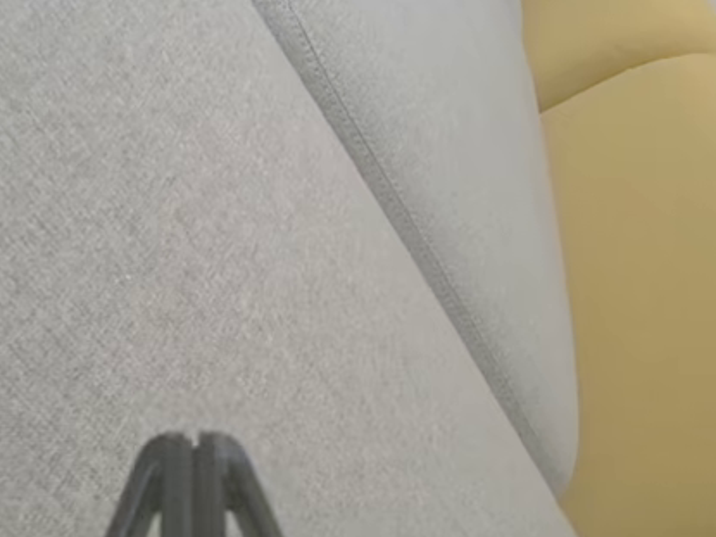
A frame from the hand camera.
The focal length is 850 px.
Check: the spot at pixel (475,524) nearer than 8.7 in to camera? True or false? false
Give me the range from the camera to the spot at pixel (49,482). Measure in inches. 6.3 in
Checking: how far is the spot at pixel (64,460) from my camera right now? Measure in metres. 0.167 m
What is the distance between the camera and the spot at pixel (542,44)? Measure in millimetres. 1937 mm
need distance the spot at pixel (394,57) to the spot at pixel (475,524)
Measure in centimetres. 41.9 cm
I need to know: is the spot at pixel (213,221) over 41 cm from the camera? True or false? false
